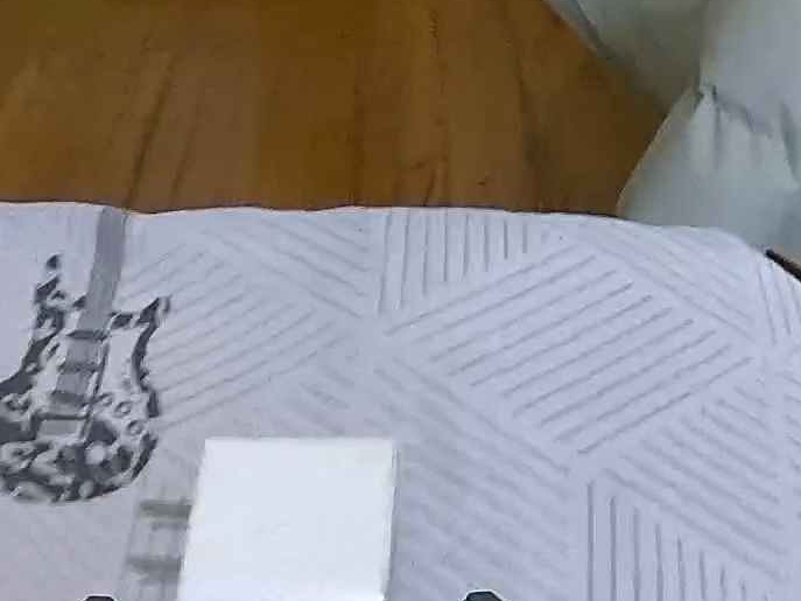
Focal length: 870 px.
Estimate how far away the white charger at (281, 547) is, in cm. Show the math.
True span ≈ 4.0 cm
Opposite edges: (185, 543), (392, 552)
Span in the image = √((392 − 185)² + (552 − 543)²) = 207 px
Distance from the camera = focal length × true span ÷ span in the image = 870 × 4.0 ÷ 207 = 16.8 cm
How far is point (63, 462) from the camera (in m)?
0.204
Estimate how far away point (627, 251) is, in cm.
21.4
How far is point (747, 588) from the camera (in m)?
0.167
